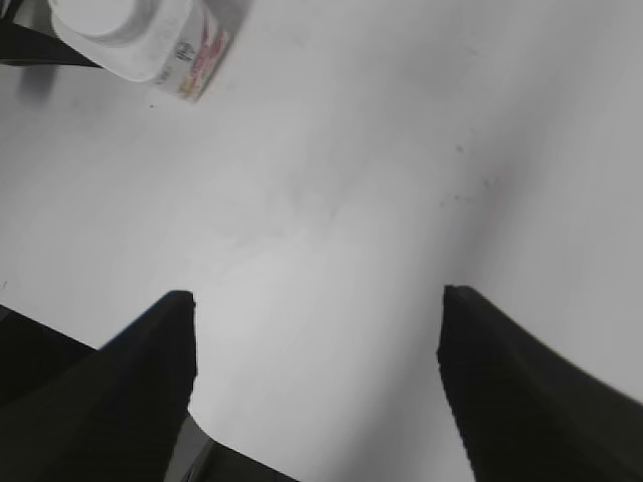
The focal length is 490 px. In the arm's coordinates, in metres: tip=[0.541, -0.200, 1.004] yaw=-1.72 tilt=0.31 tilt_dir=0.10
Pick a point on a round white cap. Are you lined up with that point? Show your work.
Round white cap: pixel (90, 17)
Going straight down, the gripper lands at: (338, 220)
Error right in the image ≈ -0.106 m
Error up in the image ≈ 0.102 m
Image right, in the arm's axes = (cos(yaw), sin(yaw)) = (cos(-1.72), sin(-1.72)) = (-0.149, -0.989)
Image up, in the arm's axes = (-sin(yaw), cos(yaw)) = (0.989, -0.149)
Move = error right × image right + error up × image up = -0.106 × (-0.149, -0.989) + 0.102 × (0.989, -0.149) = (0.117, 0.090) m
Target = tip + move = (0.541, -0.200) + (0.117, 0.090) = (0.658, -0.110) m
Length of the move = √(0.117² + 0.090²) = 0.148 m
Lined up (within 0.02 m)? 0.148 ≥ 0.02, so no
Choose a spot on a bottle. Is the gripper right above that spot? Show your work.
Bottle: pixel (166, 44)
Going straight down, the gripper lands at: (338, 220)
Error right in the image ≈ -0.080 m
Error up in the image ≈ 0.094 m
Image right, in the arm's axes = (cos(yaw), sin(yaw)) = (cos(-1.72), sin(-1.72)) = (-0.149, -0.989)
Image up, in the arm's axes = (-sin(yaw), cos(yaw)) = (0.989, -0.149)
Move = error right × image right + error up × image up = -0.080 × (-0.149, -0.989) + 0.094 × (0.989, -0.149) = (0.105, 0.065) m
Target = tip + move = (0.541, -0.200) + (0.105, 0.065) = (0.646, -0.135) m
Length of the move = √(0.105² + 0.065²) = 0.123 m
Lined up (within 0.02 m)? 0.123 ≥ 0.02, so no
